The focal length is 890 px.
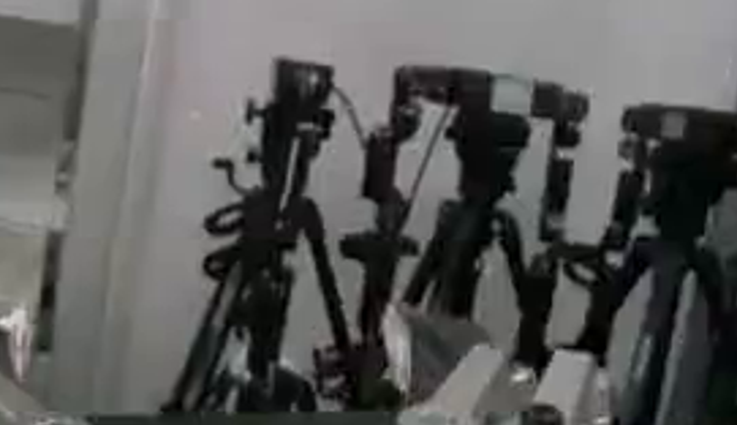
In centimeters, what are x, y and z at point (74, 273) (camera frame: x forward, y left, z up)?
(102.8, 35.1, -7.5)

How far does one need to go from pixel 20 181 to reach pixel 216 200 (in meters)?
0.341

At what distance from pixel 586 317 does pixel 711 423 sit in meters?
0.230

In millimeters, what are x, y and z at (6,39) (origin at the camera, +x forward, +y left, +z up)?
(1280, 555, 264)

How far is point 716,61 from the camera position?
165.7 cm

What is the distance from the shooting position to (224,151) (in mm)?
1495

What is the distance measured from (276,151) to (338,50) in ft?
1.627

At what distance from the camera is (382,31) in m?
1.535

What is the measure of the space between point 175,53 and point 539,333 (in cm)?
71.8

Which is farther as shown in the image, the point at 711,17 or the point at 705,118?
the point at 711,17

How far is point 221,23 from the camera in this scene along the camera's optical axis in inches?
58.06

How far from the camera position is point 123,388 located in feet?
4.981

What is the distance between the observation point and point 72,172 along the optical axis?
0.900m

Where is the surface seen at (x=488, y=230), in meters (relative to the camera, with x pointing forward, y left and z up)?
(1.258, -0.154, -0.022)

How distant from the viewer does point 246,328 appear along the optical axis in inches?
44.14

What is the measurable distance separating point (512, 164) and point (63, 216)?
1.994 feet

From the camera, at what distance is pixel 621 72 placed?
5.374 feet

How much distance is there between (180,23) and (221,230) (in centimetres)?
38.3

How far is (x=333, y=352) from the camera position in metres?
1.205
